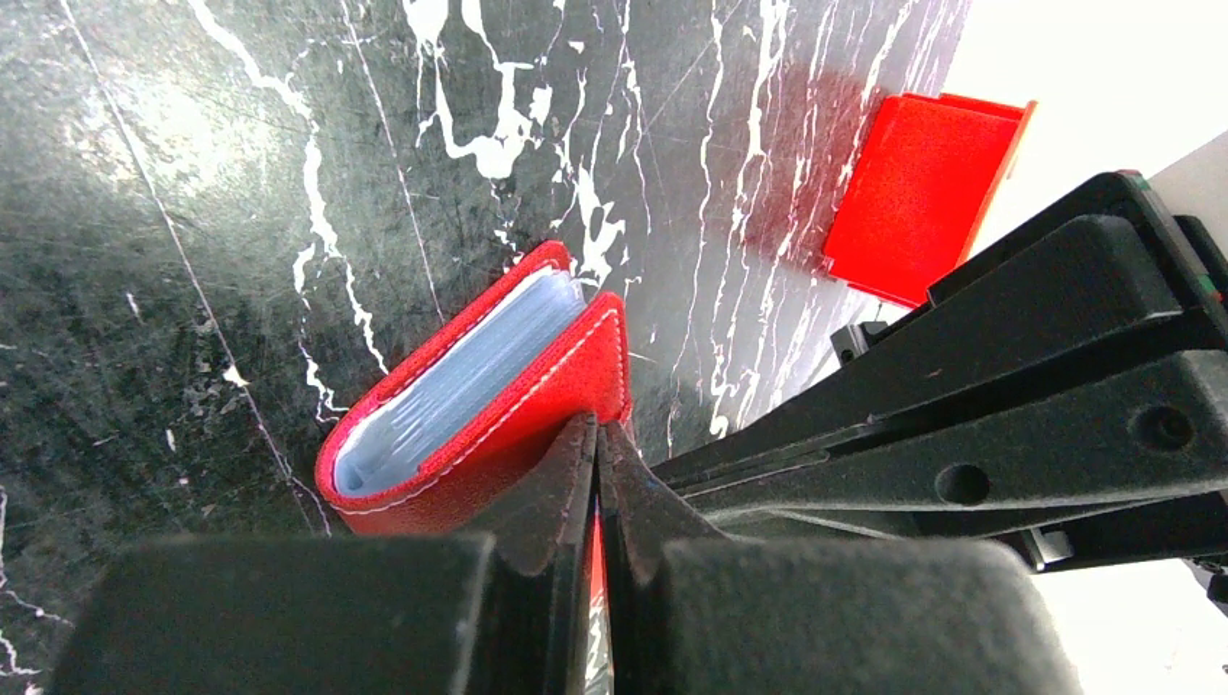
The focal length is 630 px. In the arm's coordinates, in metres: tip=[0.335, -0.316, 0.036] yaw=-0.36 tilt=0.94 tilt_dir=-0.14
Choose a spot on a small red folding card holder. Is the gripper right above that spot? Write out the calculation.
Small red folding card holder: pixel (574, 382)
Going straight down, the gripper lands at: (507, 380)
Offset right in the picture ~ -0.006 m (measured parallel to the ground, though from here the point appears right of the landing spot)
Offset up in the picture ~ 0.019 m
Picture right, in the arm's axes = (cos(yaw), sin(yaw)) = (cos(-0.36), sin(-0.36)) = (0.936, -0.352)
Picture up, in the arm's axes = (-sin(yaw), cos(yaw)) = (0.352, 0.936)
Move = offset right * picture right + offset up * picture up = -0.006 * (0.936, -0.352) + 0.019 * (0.352, 0.936) = (0.001, 0.020) m
Target = tip + move = (0.335, -0.316) + (0.001, 0.020) = (0.336, -0.296) m
Length of the move = sqrt(0.001**2 + 0.020**2) = 0.02002 m
Lined up (within 0.02 m)? 0.02002 >= 0.02, so no
